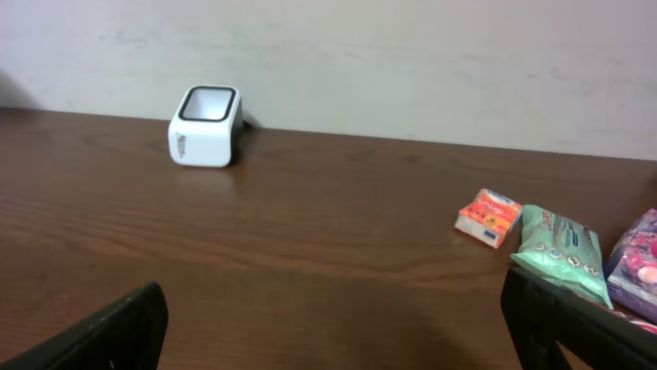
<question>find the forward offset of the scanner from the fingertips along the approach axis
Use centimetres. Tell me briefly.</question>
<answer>Approx. 36.7 cm.</answer>
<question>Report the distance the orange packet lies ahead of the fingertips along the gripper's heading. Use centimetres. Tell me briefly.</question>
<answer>About 26.0 cm.</answer>
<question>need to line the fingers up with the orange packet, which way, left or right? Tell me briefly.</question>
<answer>Right.</answer>
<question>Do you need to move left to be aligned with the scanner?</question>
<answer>yep</answer>
